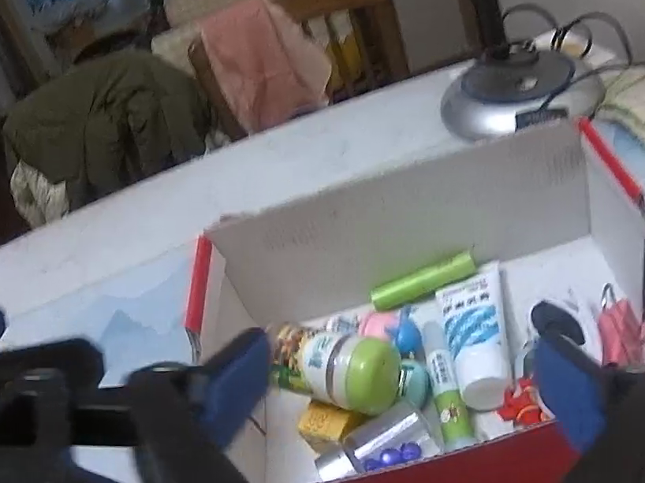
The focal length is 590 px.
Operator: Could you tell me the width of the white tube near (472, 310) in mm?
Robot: 39 mm.
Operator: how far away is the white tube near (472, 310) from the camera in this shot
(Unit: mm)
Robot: 398 mm.
